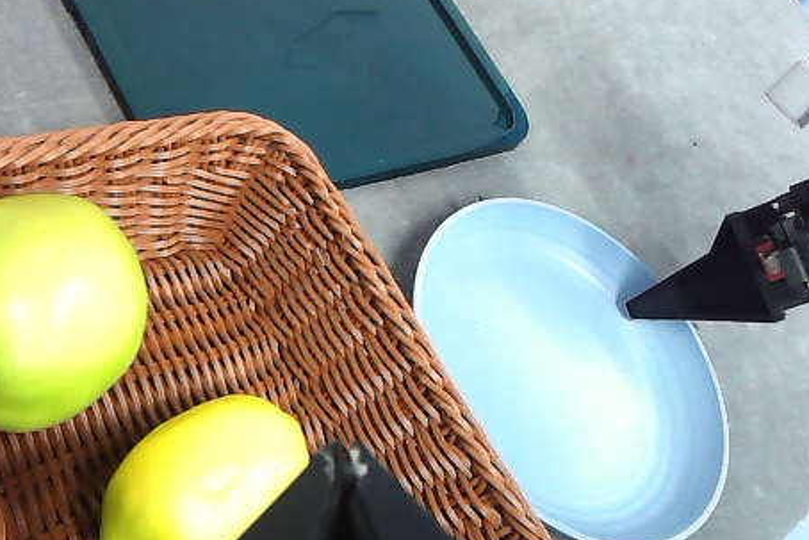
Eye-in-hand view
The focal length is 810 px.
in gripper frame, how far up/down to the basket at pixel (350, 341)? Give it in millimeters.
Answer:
Move 63 mm down.
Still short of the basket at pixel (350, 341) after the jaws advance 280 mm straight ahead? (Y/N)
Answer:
N
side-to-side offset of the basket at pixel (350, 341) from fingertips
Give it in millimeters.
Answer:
It comes to 2 mm right.
